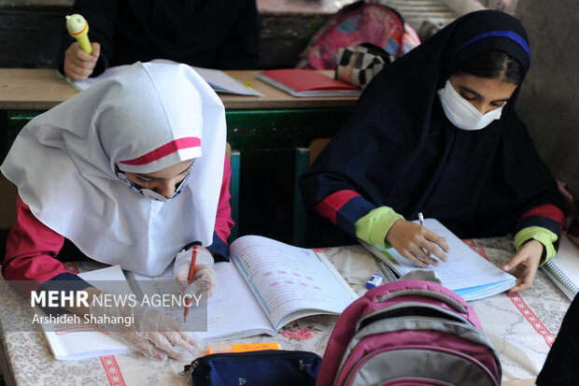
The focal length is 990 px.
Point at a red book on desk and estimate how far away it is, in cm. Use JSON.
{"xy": [306, 83], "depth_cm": 241.5}
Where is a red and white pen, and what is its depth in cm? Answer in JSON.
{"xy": [190, 280], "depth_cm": 163.5}
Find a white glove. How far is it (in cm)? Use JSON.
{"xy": [148, 332], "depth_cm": 149.5}
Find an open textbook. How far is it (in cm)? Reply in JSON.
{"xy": [266, 288], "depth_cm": 162.5}
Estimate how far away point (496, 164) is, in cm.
210.4
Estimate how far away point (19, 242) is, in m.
1.623
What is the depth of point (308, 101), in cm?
233.3
